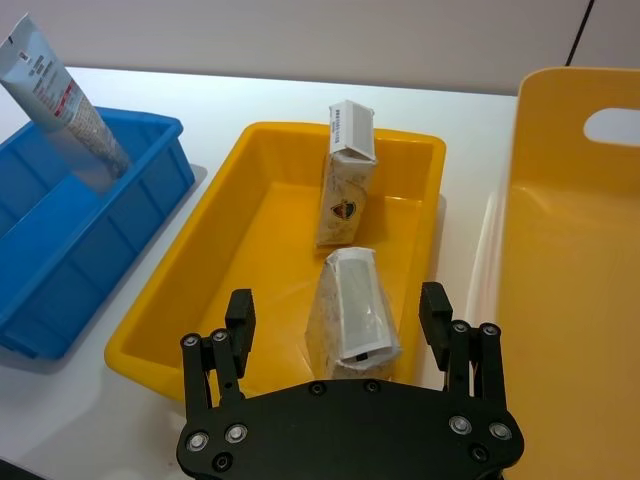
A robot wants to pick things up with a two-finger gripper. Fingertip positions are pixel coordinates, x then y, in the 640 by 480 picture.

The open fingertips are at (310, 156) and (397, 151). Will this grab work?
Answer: Yes

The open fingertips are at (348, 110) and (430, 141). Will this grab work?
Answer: No

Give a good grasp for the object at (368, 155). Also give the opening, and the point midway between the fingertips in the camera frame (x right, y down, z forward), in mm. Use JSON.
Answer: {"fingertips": [[318, 159], [389, 151]], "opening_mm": 55, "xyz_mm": [25, -65, 303]}

